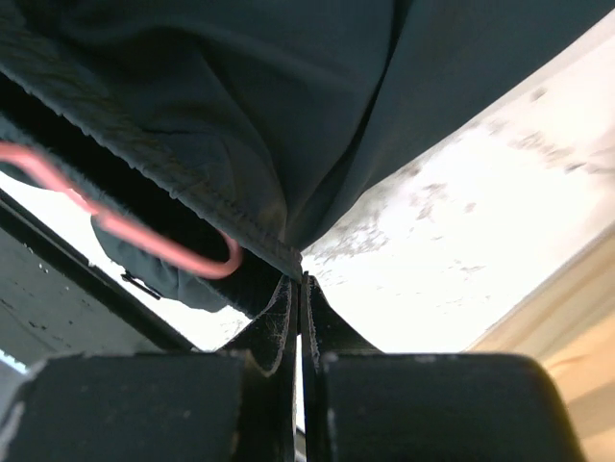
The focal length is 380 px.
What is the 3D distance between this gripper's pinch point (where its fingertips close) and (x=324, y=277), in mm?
133

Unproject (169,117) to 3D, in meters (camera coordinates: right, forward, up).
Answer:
(-0.071, 0.196, 0.060)

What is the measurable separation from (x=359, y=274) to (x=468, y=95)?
0.138 m

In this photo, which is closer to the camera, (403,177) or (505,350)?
(403,177)

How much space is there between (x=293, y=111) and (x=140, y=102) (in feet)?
0.267

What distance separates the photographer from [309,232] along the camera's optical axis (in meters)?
0.252

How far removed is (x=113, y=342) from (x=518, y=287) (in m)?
0.330

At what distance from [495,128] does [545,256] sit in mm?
102

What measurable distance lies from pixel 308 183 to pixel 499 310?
0.586ft

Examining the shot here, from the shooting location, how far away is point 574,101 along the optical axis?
215mm

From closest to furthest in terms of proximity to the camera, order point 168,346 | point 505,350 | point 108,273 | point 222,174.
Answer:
point 222,174, point 505,350, point 108,273, point 168,346

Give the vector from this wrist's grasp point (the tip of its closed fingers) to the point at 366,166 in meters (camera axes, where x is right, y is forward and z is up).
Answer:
(0.038, 0.071, 0.059)

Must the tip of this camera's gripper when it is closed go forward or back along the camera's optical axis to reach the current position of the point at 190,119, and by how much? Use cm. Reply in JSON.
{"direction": "forward", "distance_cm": 4.9}

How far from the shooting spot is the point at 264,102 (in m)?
0.210

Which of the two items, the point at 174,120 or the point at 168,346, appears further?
the point at 168,346

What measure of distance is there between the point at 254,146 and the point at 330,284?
0.123 m

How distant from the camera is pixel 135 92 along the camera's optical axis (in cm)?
19.7

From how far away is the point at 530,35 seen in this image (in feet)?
0.617

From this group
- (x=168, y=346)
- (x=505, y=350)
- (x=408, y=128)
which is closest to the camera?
(x=408, y=128)

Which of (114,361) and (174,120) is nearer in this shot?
(114,361)

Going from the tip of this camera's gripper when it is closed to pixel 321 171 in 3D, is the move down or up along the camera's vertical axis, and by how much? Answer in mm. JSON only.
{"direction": "up", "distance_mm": 56}

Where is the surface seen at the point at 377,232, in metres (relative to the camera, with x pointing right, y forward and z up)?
(0.050, 0.261, 0.000)

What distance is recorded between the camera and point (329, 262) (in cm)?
27.4

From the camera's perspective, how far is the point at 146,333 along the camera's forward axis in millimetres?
319

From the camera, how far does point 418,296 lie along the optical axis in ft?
0.925

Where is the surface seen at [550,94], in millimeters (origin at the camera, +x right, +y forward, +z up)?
(141, 214, 79)

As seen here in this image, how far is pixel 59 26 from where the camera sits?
188 millimetres
